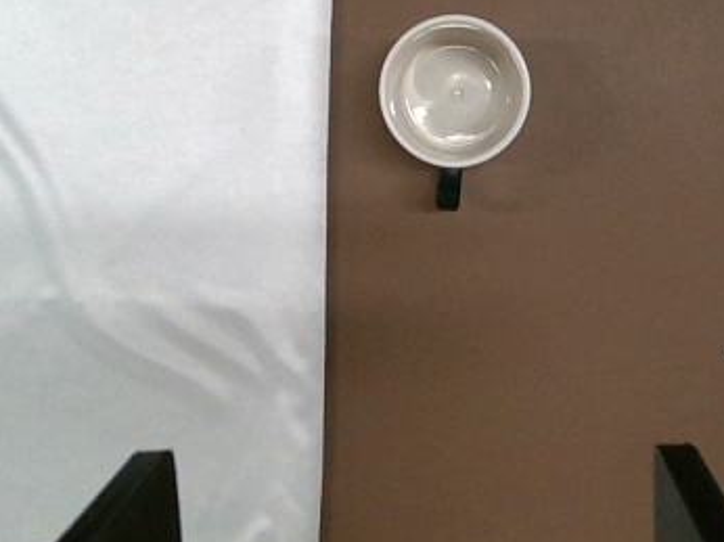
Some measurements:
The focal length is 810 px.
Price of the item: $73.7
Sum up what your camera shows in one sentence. A mug with a dark handle is seen from above on a brown surface beside a white cloth, with two gripper fingers at the bottom of the view.
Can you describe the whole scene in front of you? I'm looking down at a surface that is white, slightly wrinkled cloth on the left and plain brown on the right. A mug with a pale inside and a dark handle sits on the brown part near the top. Two dark gripper fingers show at the bottom corners.
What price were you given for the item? $73.7
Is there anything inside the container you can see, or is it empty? It looks empty.
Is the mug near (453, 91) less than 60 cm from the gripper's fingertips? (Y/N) Y
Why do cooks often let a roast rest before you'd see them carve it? Resting helps the meat keep more of its juices when it is cut.
